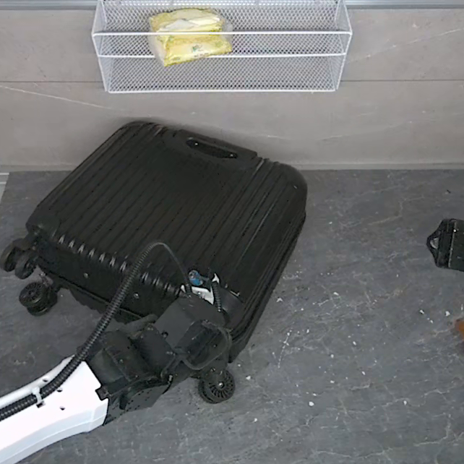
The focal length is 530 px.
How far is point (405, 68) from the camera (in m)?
1.063
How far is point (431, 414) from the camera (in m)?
0.877
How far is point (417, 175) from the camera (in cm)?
122.8
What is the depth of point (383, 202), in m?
1.170
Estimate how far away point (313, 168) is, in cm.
124.6
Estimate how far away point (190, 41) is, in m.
0.880
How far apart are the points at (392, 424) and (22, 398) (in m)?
0.632
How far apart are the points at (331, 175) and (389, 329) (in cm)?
40.3
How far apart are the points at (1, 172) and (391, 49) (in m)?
0.921
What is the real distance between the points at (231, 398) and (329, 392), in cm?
17.1
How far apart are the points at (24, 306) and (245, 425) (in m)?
0.454
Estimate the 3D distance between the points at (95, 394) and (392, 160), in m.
0.976
